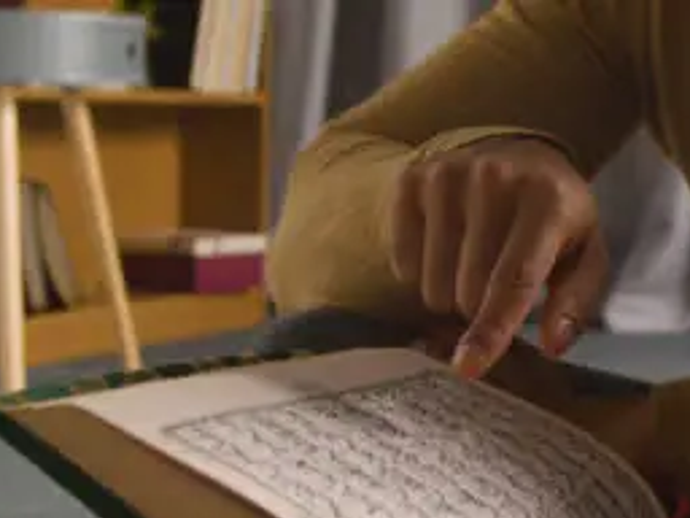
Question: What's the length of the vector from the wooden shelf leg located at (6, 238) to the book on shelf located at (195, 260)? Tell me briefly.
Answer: About 0.93 m, straight-line.

